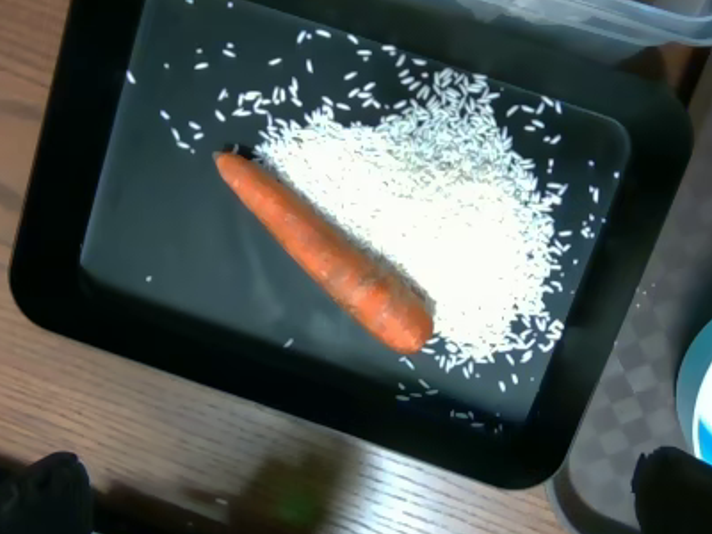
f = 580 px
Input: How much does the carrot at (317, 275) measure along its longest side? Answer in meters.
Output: Around 0.134 m, longest side.
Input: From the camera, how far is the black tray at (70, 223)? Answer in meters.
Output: I'd say 0.292 m.
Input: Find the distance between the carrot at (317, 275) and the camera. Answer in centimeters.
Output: Around 27.2 cm.
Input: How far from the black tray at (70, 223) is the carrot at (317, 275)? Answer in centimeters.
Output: Just about 13.1 cm.
